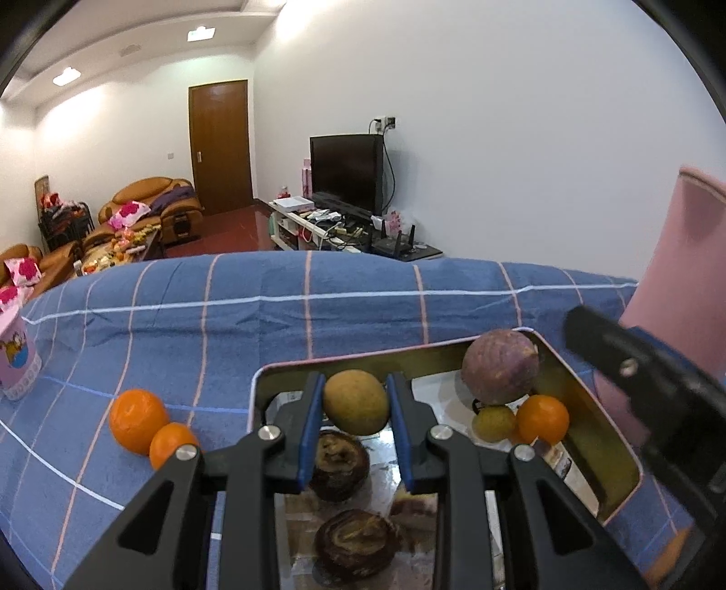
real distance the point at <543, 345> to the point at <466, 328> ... 0.065 meters
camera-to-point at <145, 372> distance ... 0.188 meters
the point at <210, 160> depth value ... 3.194 meters
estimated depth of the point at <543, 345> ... 0.170 meters
